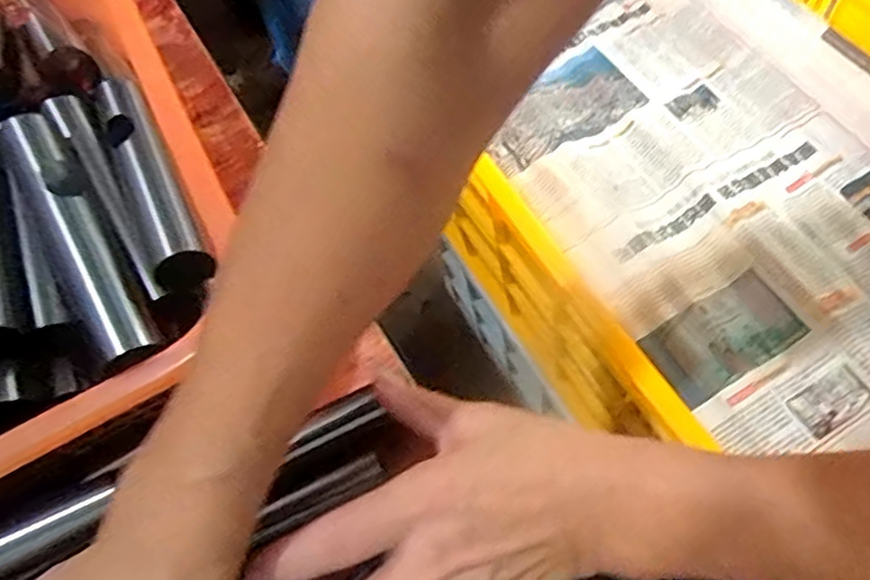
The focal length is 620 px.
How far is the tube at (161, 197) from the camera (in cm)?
30.4
